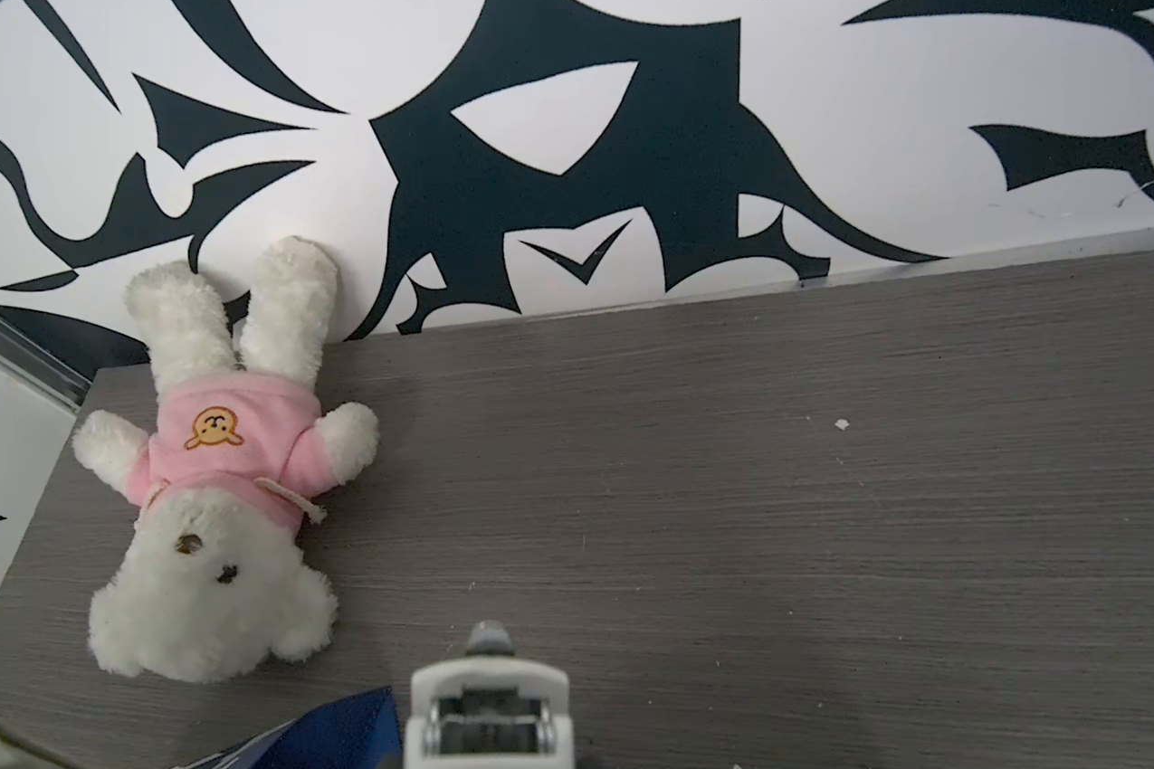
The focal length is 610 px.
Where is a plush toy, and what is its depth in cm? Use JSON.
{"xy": [216, 596], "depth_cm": 38.0}
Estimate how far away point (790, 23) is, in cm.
32.5
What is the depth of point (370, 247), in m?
0.487
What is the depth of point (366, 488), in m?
0.488
